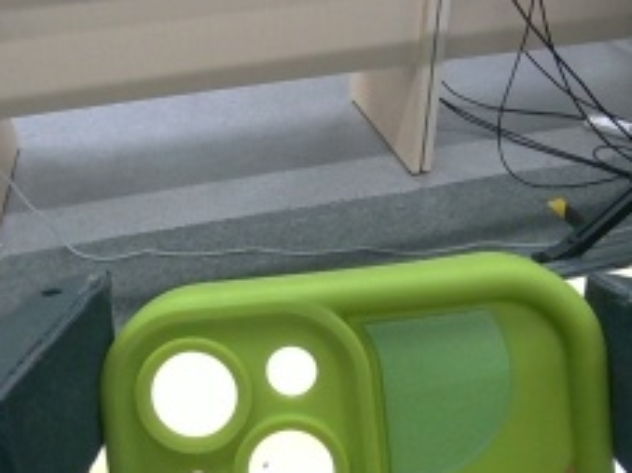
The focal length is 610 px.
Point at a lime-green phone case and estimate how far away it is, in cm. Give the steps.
Pixel: (356, 412)
Edges: (104, 426), (608, 426)
Size in the image = 608 - 104 = 504 px
Physical size ≈ 7.4 cm
Distance = focal length * physical size / size in the image = 610 * 7.4 / 504 = 9.0 cm
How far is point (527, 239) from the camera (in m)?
1.49
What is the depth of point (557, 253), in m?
1.37
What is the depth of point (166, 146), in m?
1.98
